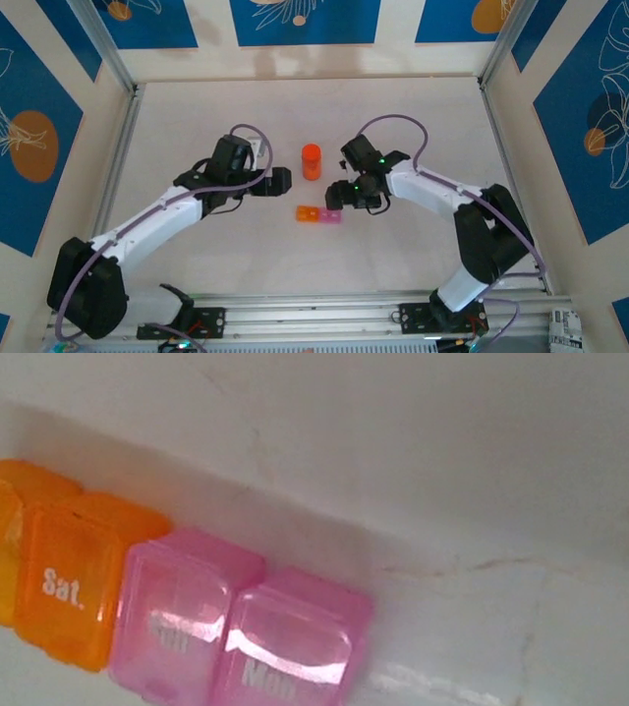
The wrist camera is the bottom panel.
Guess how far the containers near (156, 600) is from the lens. about 13.9 centimeters
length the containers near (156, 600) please about 4.2 centimeters
